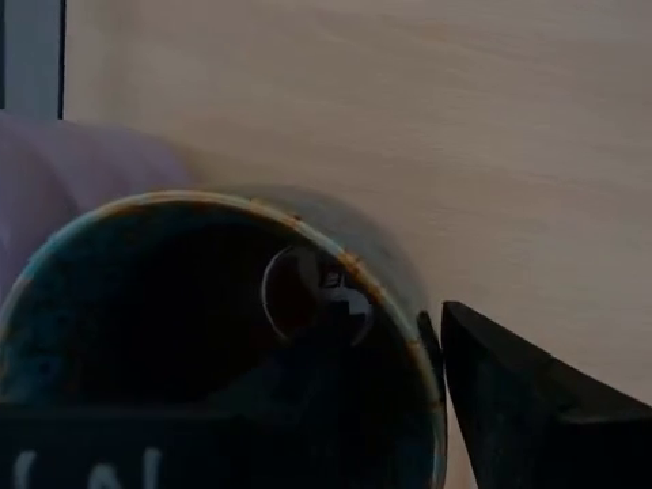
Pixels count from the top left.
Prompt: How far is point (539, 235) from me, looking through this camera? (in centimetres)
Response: around 16.8 centimetres

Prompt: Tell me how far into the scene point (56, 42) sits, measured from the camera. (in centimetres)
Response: around 20.5 centimetres

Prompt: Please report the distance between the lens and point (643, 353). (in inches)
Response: around 6.6 inches

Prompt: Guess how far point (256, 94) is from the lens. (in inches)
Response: around 7.3 inches

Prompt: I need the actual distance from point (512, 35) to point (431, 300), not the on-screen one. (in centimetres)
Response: around 10.8 centimetres

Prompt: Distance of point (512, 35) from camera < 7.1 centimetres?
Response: no

